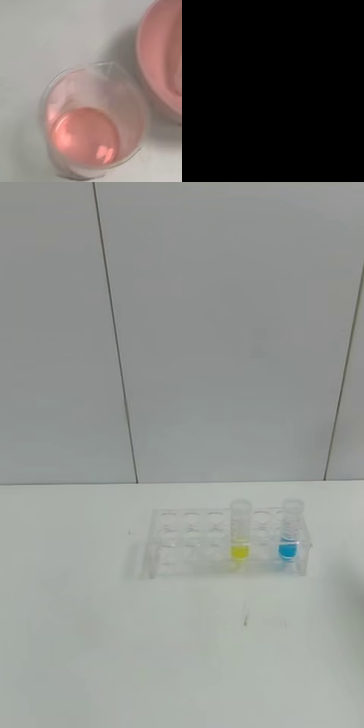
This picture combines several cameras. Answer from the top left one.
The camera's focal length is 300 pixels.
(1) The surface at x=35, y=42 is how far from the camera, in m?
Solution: Somewhere near 0.351 m.
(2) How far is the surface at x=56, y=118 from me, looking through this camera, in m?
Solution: Approximately 0.319 m.
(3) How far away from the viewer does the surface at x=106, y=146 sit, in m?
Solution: Looks like 0.312 m.
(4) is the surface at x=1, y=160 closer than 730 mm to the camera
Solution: yes
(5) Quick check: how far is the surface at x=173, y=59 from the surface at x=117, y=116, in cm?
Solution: Approximately 9.1 cm.
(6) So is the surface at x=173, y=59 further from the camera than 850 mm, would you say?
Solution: no
